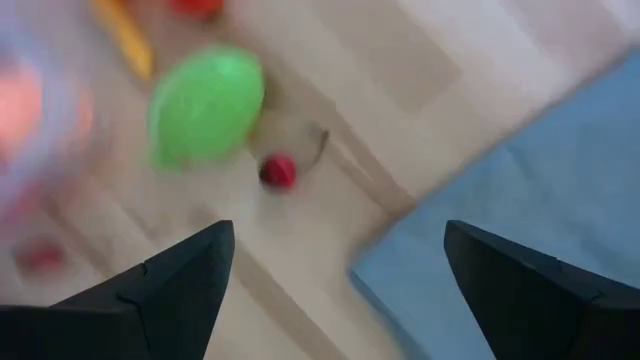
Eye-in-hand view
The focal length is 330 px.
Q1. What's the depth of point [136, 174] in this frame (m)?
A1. About 0.215 m

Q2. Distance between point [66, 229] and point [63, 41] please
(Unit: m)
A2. About 0.125 m

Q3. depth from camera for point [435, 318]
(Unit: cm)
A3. About 19.3 cm

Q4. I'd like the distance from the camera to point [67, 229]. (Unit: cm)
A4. About 21.9 cm

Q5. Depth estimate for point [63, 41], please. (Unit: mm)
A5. About 214 mm

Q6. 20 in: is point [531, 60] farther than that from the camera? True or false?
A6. False

